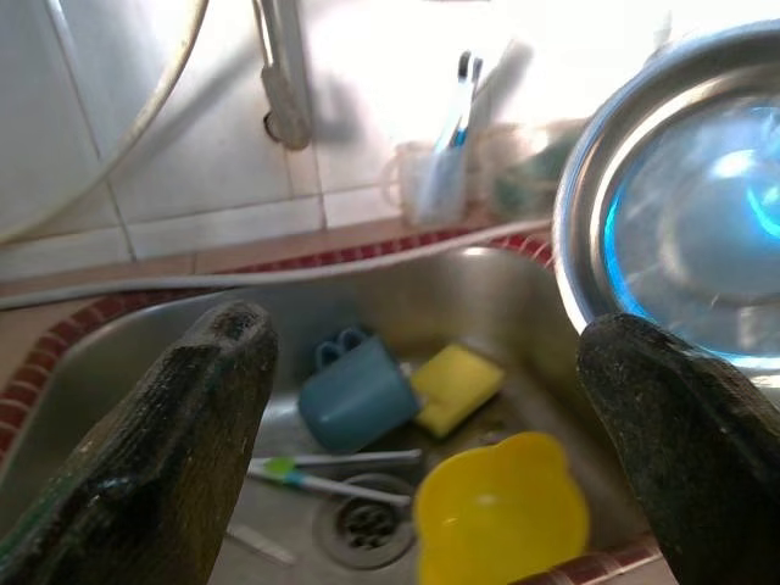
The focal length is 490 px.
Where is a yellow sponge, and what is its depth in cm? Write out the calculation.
Pixel: (457, 388)
Endpoints: (430, 360), (473, 411)
Apparent span = √((473 − 430)² + (411 − 360)²) = 67 px
Actual span ≈ 6.8 cm
Depth = focal length × actual span ÷ apparent span = 490 × 6.8 ÷ 67 = 49.7 cm
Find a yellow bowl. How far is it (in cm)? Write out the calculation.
Pixel: (500, 518)
Endpoints: (418, 540), (579, 487)
Apparent span = √((579 − 418)² + (540 − 487)²) = 169 px
Actual span ≈ 11.2 cm
Depth = focal length × actual span ÷ apparent span = 490 × 11.2 ÷ 169 = 32.5 cm
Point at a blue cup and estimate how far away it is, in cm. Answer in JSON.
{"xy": [351, 390], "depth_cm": 41.4}
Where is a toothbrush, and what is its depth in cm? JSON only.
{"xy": [347, 488], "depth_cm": 40.4}
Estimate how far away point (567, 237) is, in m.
0.205
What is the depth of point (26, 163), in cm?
41.6
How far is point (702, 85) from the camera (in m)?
0.188
